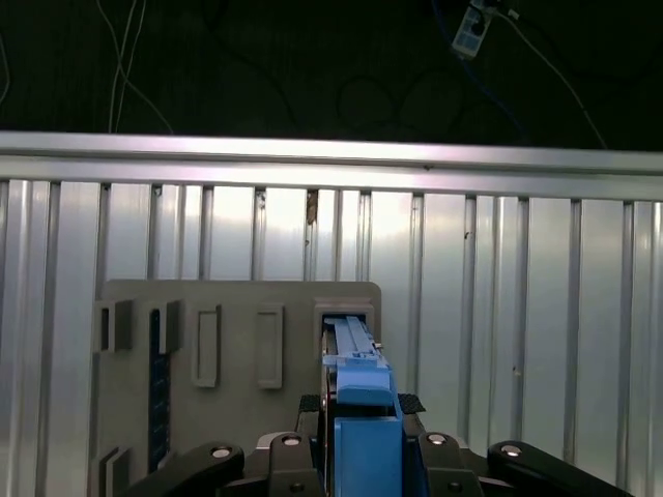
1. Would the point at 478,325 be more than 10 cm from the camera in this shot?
Yes.
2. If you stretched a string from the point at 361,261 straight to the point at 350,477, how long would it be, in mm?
About 200 mm.
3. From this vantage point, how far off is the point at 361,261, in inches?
About 12.2 in.
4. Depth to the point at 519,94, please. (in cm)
About 113.5 cm.
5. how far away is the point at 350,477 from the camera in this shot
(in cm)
About 12.1 cm.
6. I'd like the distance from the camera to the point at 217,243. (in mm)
About 311 mm.
